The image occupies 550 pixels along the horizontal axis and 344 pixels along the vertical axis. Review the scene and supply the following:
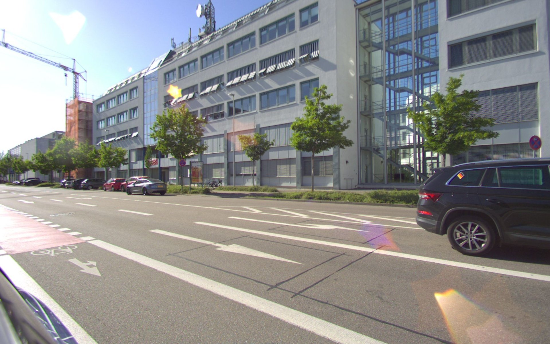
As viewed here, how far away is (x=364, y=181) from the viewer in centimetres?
2958

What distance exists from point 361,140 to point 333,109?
43.5ft

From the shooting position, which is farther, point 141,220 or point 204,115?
point 204,115

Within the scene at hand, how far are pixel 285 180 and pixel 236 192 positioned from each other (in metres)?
5.50

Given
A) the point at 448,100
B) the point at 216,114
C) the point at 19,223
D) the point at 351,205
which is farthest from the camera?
the point at 216,114

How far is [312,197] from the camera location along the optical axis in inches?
693

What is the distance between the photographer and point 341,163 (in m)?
25.7

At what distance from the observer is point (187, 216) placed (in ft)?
35.7

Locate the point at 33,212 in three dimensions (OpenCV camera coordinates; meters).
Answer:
(-10.73, 1.84, 12.93)

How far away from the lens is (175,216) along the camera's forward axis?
10704 mm

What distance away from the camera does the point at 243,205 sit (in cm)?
1454

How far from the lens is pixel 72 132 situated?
2755 inches

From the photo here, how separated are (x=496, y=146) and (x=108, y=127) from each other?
207ft

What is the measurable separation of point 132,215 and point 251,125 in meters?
22.1

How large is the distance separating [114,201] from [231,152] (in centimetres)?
1753

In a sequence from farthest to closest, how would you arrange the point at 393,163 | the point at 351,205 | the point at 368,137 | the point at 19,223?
the point at 368,137 → the point at 393,163 → the point at 351,205 → the point at 19,223

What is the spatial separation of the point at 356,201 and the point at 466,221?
11.0 meters

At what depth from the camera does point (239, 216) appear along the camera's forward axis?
10444mm

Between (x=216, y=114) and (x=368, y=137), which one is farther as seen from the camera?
(x=216, y=114)

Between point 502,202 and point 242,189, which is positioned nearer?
point 502,202

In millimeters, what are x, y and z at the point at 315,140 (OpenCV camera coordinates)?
(2800, -1881, 17809)

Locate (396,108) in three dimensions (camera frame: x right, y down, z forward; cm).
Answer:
(1308, -628, 2973)

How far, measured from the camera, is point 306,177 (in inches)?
1097
